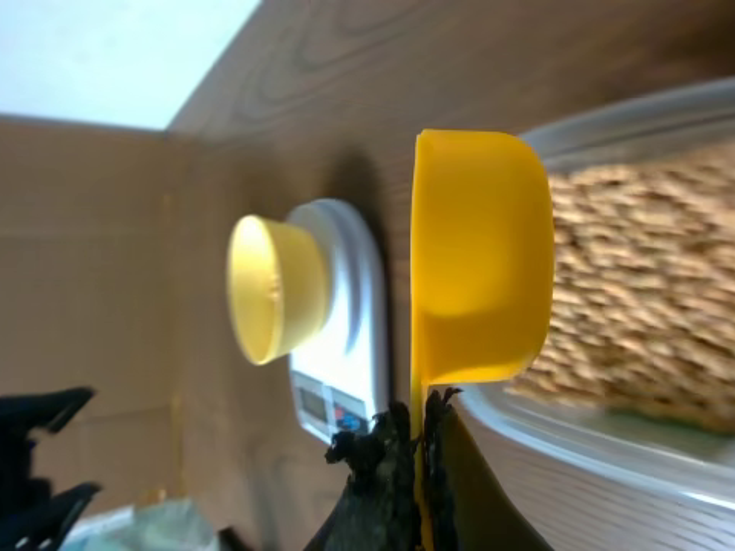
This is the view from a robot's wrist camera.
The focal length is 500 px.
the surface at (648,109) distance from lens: 14.4 cm.
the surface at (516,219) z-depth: 10.1 cm.
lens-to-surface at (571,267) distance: 18.9 cm.
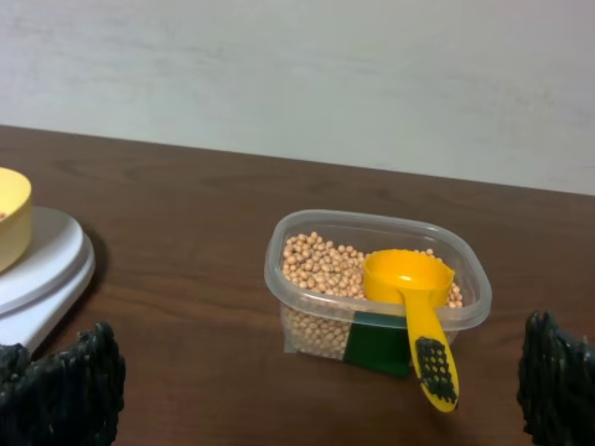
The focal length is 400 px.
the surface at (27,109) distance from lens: 59.5 cm.
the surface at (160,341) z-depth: 30.5 cm.
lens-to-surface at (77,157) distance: 56.1 cm.
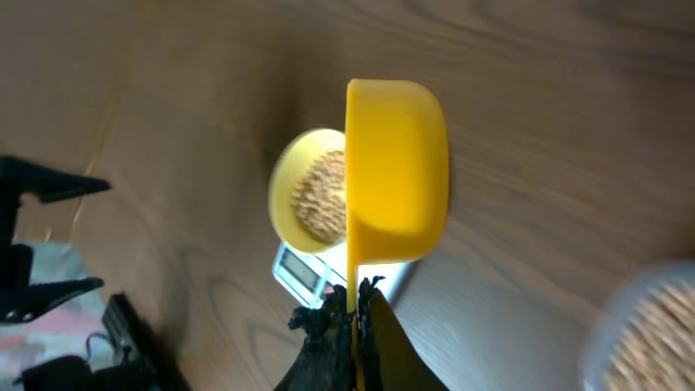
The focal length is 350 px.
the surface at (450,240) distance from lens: 33.4 cm.
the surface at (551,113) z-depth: 30.1 cm.
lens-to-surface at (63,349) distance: 101.8 cm.
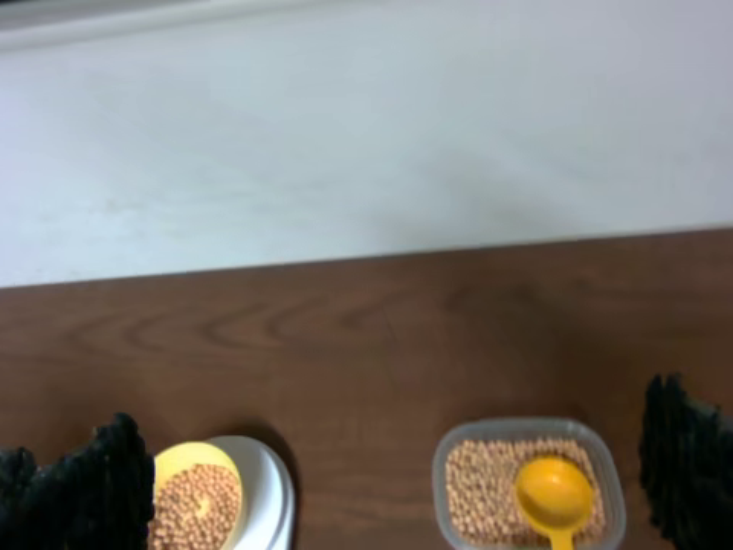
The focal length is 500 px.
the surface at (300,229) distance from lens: 67.4 cm.
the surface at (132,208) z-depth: 64.1 cm.
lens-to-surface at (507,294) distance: 64.9 cm.
